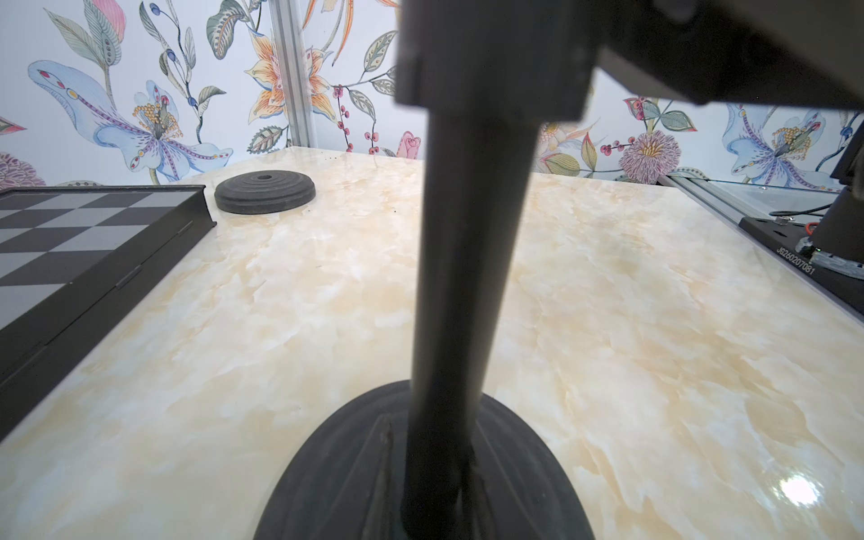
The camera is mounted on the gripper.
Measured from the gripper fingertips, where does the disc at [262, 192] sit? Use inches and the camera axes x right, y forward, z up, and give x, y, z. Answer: (-7.4, 9.9, 4.9)
